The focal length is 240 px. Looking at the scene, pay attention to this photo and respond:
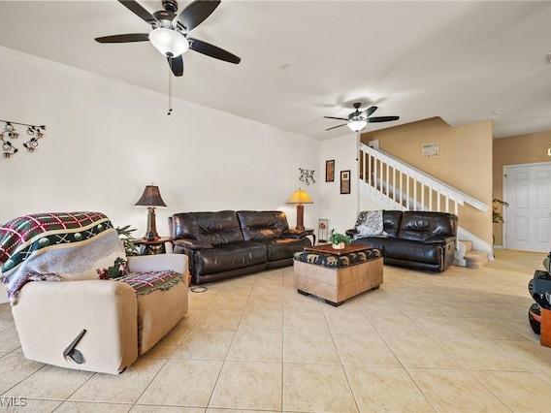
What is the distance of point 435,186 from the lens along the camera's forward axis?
494cm

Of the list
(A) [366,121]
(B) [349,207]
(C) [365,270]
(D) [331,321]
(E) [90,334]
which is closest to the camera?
(E) [90,334]

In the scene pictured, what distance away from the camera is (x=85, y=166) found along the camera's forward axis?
3053mm

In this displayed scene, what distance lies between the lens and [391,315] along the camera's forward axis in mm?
2343

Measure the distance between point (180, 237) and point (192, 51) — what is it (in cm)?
233

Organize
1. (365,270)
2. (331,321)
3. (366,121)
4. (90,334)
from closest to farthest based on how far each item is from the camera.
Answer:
(90,334)
(331,321)
(365,270)
(366,121)

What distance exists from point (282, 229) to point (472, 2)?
12.0ft

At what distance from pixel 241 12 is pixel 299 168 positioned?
392 centimetres

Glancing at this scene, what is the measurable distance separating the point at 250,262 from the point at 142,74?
291cm

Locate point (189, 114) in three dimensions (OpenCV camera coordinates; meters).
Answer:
(-1.43, -1.52, 4.02)

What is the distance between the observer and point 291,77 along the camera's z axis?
323 cm

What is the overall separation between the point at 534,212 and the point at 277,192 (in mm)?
5794

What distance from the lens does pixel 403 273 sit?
3765 millimetres

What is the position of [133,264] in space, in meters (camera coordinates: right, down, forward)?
(-1.30, 0.53, 2.19)

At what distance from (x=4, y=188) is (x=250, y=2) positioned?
3.16 m

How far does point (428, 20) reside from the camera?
2.24 meters

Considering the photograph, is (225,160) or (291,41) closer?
(291,41)

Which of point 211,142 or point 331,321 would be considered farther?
point 211,142

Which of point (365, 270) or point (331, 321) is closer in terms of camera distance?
point (331, 321)

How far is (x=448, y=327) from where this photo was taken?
6.97 ft

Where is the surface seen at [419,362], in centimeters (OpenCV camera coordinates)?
(95, 103, 164)

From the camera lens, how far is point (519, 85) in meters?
3.49

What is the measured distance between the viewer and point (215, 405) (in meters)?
1.26
